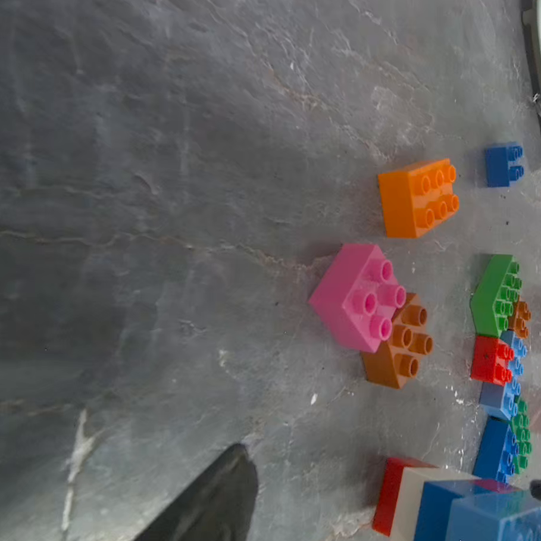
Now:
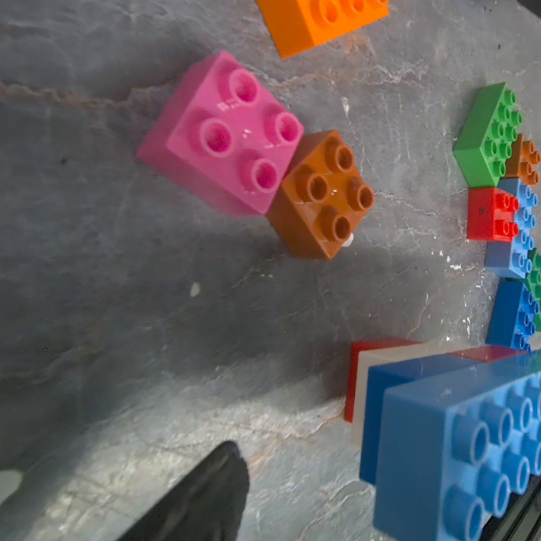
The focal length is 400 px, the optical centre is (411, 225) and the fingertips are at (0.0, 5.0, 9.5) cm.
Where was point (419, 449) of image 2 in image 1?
out of view
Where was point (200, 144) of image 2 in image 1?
[361, 307]
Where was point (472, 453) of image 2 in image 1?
out of view
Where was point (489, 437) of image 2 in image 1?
out of view
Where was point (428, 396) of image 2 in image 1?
[485, 509]
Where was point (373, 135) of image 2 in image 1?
[424, 290]
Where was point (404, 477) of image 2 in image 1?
out of view
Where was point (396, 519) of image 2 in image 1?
out of view
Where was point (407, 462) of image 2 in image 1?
out of view
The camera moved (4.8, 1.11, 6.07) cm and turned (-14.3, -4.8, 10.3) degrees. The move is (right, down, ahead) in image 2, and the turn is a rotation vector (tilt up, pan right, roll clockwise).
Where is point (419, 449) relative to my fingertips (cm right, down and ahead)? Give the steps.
Match in image 1: out of view, so can't triangulate
Depth ≈ 9.4 cm
Right of the camera ≈ 0.2 cm
Down from the camera ≈ 4.9 cm
Offset = (right, down, depth) - fingertips = (0.2, 4.9, 9.4) - (0.0, 5.0, 9.5) = (0.2, -0.1, -0.1) cm
Would closing now pinch that exact spot? yes
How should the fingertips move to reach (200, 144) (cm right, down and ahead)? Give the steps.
Match in image 1: (361, 307)
Lens distortion: small
With the camera's turn undone = (361, 307) rotated by (14.3, 4.8, -10.3) degrees = (402, 211)
Shift in x = 402 - 200 = 202 px
Pixels from centre = 402 - 411 = -9 px
Depth = (focal length * move right - pixels from centre * move ahead) / shift = (400 * 4.8 - (-9) * 6.07) / 202 = (1920 - (-54.63)) / 202 = 1974.63 / 202 = 9.8 cm
Right of the camera = (x - centre x) * depth / focal length = (200 - 411) * 9.8 / 400 = -5.2 cm
Down from the camera = (y - centre y) * depth / focal length = (144 - 225) * 9.8 / 400 = -2.0 cm
Offset = (right, down, depth) - fingertips = (-5.2, -2.0, 9.8) - (0.0, 5.0, 9.5) = (-5.2, -7.0, 0.3) cm
Would closing now pinch that exact spot? no
